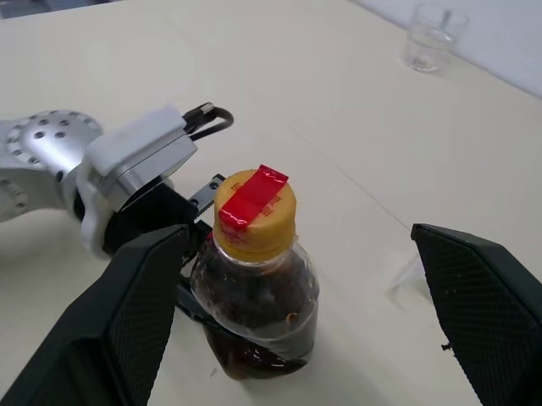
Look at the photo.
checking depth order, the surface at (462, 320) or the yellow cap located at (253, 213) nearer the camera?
The surface at (462, 320).
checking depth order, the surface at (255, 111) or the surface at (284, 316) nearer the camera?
The surface at (284, 316).
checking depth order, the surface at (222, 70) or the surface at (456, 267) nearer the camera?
The surface at (456, 267).
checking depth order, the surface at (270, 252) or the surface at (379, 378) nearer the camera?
The surface at (270, 252).
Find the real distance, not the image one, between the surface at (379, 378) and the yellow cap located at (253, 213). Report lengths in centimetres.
21.2 centimeters.
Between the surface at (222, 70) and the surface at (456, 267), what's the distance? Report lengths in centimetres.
47.8 centimeters.
